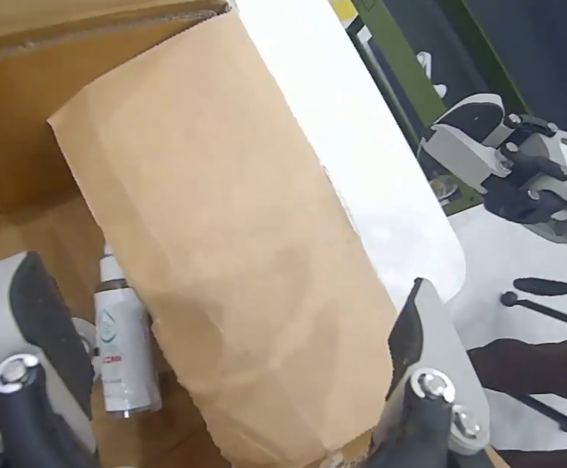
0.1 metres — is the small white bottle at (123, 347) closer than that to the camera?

no

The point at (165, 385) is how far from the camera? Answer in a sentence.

The estimated depth of the point at (165, 385) from the camera is 0.267 metres.

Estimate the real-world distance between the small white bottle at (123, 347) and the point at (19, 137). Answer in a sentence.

As the crow flies, the small white bottle at (123, 347) to the point at (19, 137) is 0.148 metres.

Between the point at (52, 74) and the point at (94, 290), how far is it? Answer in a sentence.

The estimated distance from the point at (52, 74) to the point at (94, 290) is 0.160 metres.

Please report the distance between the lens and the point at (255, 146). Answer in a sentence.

The point at (255, 146) lies at roughly 0.186 metres from the camera.

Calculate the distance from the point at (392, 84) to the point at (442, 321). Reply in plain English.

Straight-line distance, the point at (392, 84) to the point at (442, 321): 1.277 metres.

